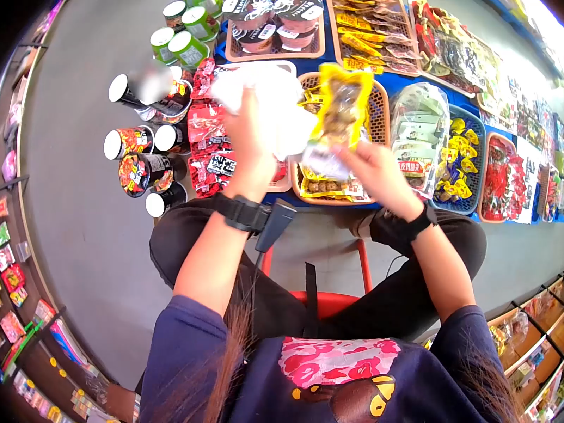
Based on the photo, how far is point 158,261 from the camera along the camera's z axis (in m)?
0.273

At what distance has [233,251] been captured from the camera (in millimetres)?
256

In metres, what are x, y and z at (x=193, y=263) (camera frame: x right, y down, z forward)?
(-0.108, 0.061, 0.240)

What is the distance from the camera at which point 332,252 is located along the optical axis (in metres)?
0.817

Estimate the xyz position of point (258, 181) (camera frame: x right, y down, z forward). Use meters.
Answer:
(-0.027, -0.035, 0.246)

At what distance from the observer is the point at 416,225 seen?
241 mm

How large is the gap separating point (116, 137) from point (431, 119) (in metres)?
0.770

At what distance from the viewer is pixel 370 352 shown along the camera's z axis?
212 millimetres

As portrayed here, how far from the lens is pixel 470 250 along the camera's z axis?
258mm

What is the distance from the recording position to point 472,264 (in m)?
0.259

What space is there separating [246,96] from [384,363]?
13.57 inches

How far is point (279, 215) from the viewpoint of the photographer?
27.1 centimetres

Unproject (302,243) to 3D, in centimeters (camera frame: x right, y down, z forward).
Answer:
(7.5, 12.1, 80.7)

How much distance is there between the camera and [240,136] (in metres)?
0.228

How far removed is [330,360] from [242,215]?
8.12 inches
